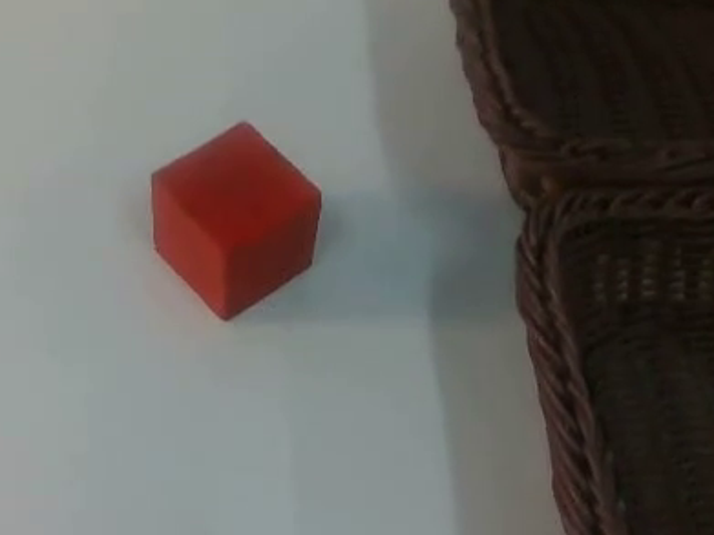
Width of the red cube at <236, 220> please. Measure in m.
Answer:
Looks like 0.066 m.
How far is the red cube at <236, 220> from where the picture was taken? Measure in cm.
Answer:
It's about 42.9 cm away.
